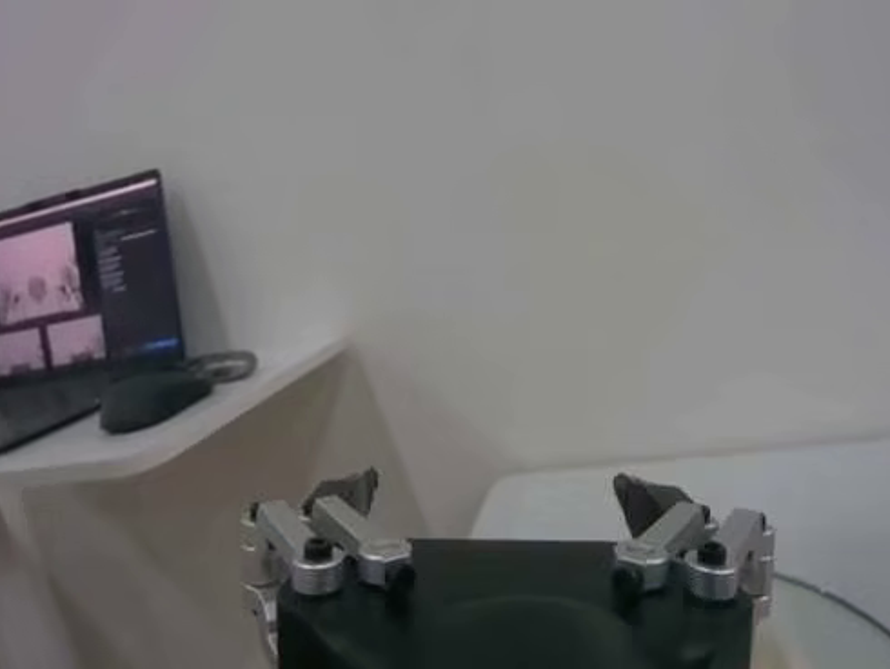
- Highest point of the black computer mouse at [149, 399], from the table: 25.0 centimeters.
